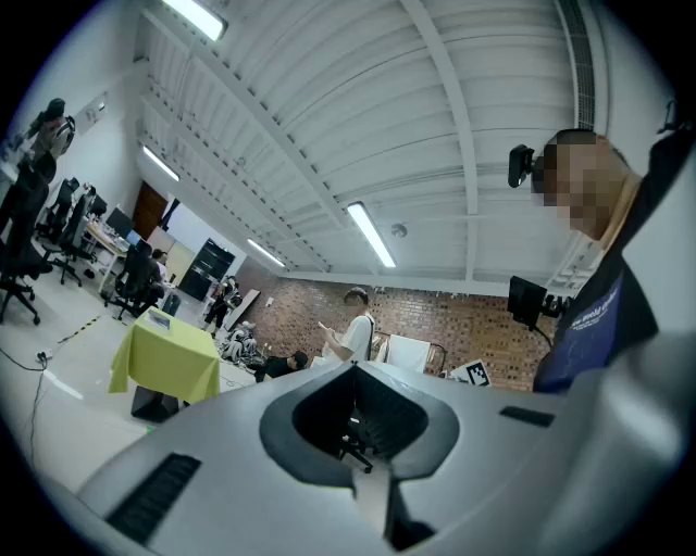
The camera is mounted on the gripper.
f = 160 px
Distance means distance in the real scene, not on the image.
A straight line from point (411, 324) to point (332, 293) would be 1.9 meters long.
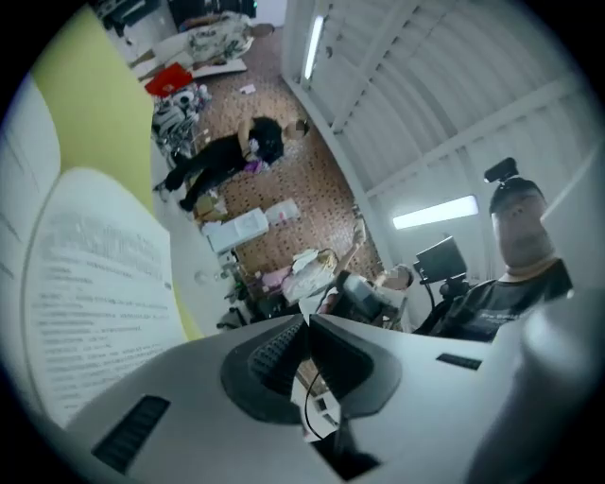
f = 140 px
A straight line from point (361, 202) to point (259, 213) would be 1.8 meters long.
